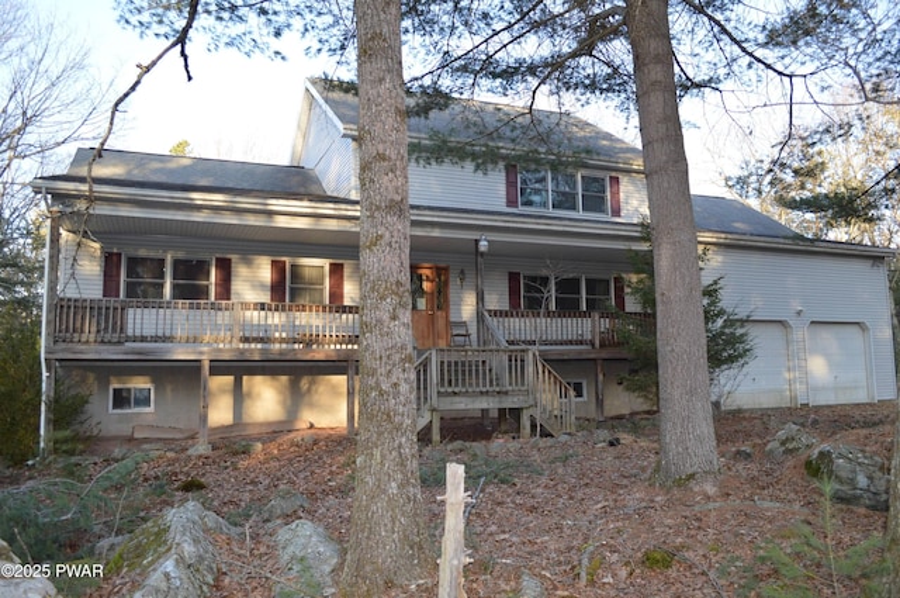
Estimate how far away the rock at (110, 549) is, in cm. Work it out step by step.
Endpoints: (97, 559), (128, 534)
Actual size ≈ 33.2 cm
Size in the image = sqrt((128 - 97)^2 + (559 - 534)^2) = 40 px
Focal length ≈ 720 px
Distance = focal length * actual size / size in the image = 720 * 33.2 / 40 = 597.6 cm
